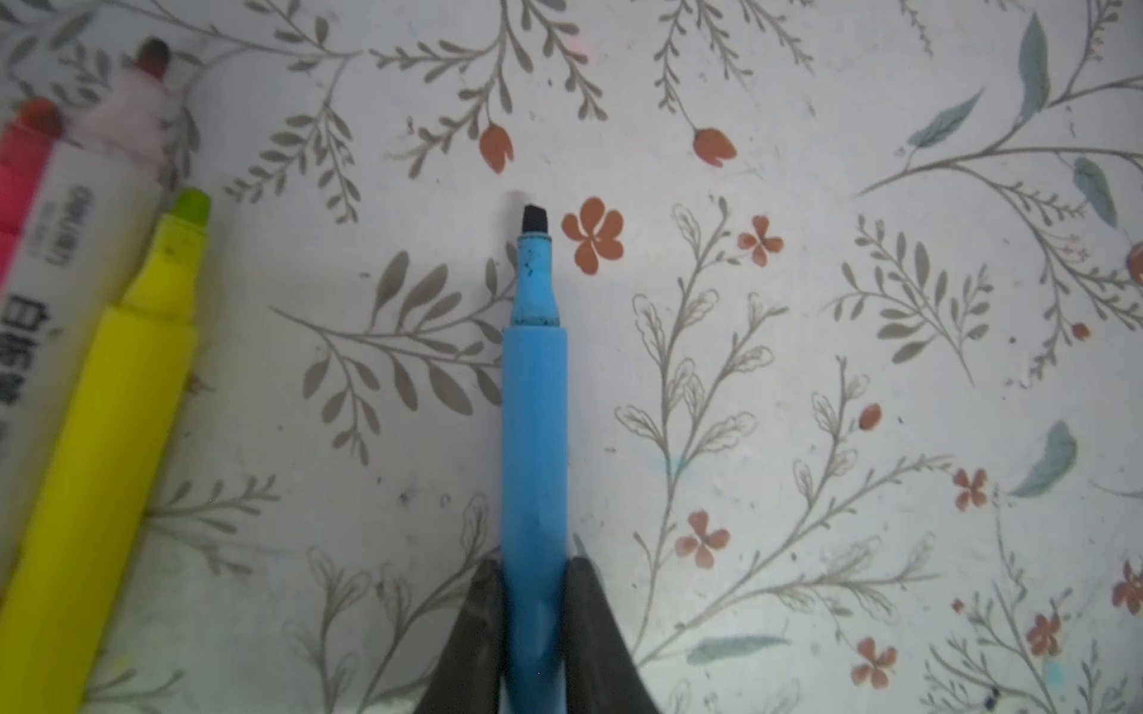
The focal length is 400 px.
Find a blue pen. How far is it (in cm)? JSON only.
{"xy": [533, 410], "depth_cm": 8.5}
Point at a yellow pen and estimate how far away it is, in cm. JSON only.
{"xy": [137, 368], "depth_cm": 7.7}
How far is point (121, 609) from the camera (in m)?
0.088
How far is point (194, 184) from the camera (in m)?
0.089
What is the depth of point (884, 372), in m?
0.111
